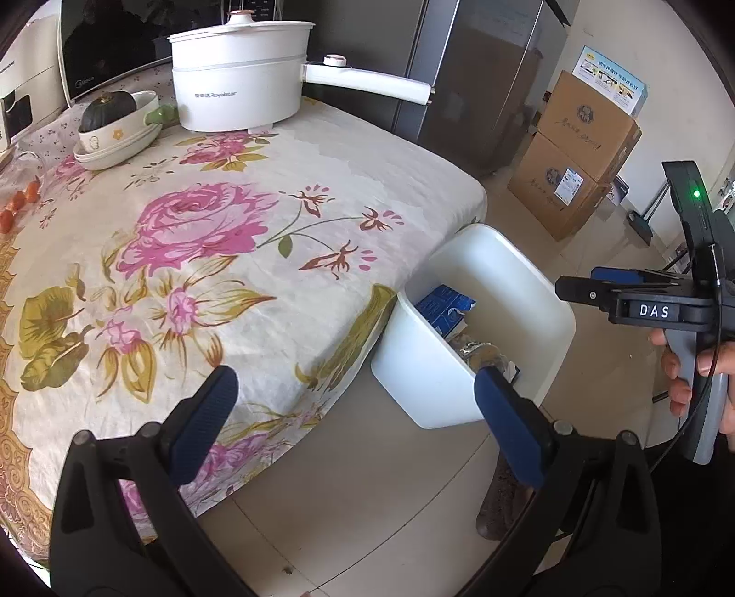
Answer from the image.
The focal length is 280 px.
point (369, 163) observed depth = 34.5 cm
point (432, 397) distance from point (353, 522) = 26.1 cm
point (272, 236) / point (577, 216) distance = 109.4 cm
